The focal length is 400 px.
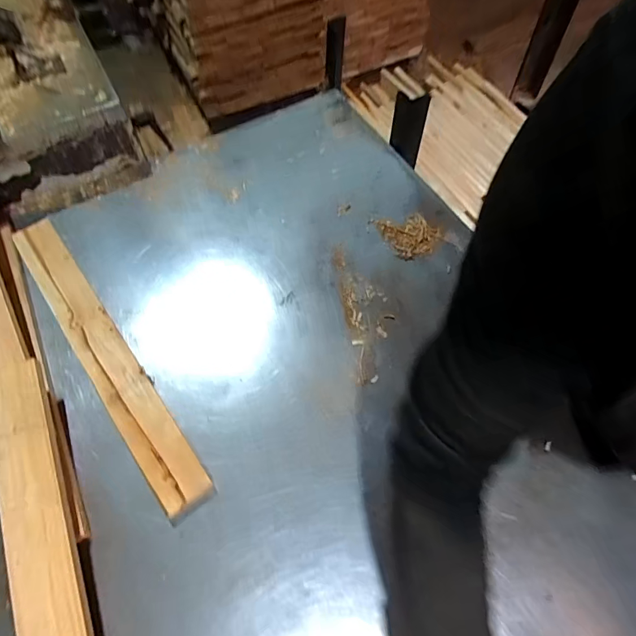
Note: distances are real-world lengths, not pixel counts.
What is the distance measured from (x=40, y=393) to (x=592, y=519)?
23.98 inches

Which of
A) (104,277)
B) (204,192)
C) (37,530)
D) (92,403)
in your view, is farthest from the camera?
(204,192)

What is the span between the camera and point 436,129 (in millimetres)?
1054

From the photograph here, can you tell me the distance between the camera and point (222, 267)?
59.5cm

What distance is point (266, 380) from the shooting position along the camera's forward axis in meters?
0.502

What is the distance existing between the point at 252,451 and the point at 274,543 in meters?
0.102

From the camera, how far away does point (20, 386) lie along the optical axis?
434 mm

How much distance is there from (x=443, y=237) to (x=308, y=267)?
207 mm

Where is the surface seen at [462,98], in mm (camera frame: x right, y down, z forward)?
(369, -558, 1094)

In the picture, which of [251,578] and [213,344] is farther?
[213,344]

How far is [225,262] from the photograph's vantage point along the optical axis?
23.59 inches

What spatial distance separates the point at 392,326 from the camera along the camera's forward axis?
54.3 cm

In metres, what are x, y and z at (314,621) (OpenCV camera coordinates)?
(-0.003, 0.300, 0.377)

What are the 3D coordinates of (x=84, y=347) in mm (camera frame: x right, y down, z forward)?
(-305, 40, 510)

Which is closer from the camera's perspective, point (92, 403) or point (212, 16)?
point (92, 403)

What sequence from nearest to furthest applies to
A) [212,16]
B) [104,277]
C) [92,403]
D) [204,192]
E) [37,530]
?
[37,530] < [92,403] < [104,277] < [204,192] < [212,16]

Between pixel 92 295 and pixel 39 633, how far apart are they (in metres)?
0.395

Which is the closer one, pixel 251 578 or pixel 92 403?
pixel 251 578

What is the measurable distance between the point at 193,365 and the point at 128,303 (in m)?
0.144

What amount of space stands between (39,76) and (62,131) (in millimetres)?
109

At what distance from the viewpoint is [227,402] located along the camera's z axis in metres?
0.490

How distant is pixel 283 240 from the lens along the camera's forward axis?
626 millimetres

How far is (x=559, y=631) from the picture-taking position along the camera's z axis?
1.225ft
